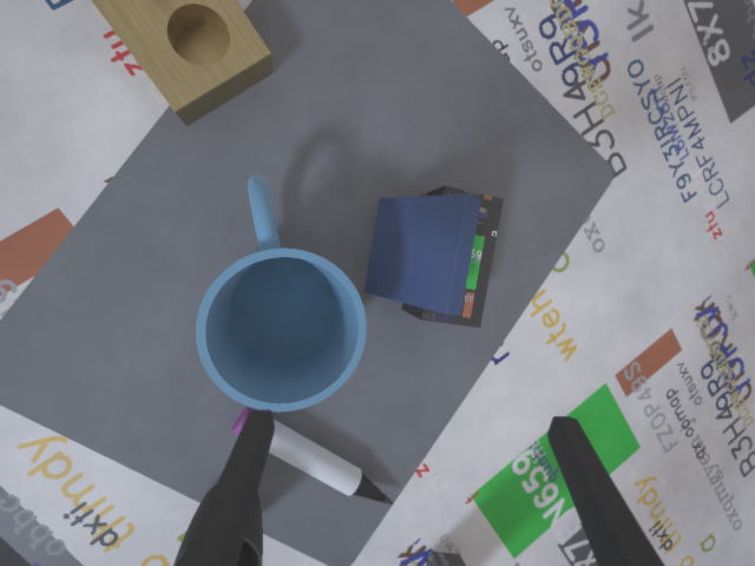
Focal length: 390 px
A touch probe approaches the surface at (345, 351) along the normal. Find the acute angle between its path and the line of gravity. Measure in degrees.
89°.
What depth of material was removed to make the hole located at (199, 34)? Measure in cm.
2.0 centimeters.
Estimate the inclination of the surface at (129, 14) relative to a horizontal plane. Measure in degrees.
0°.
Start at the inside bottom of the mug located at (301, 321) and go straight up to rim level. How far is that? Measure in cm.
7.2 centimeters.
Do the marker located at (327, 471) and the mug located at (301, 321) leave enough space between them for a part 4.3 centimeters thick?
No.
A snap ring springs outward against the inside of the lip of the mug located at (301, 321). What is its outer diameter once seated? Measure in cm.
7.1 centimeters.
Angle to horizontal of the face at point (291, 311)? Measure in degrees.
0°.
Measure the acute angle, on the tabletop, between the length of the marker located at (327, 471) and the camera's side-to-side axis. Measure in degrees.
36°.
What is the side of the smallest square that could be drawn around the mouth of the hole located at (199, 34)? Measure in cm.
3.2 centimeters.
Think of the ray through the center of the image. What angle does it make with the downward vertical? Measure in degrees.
15°.
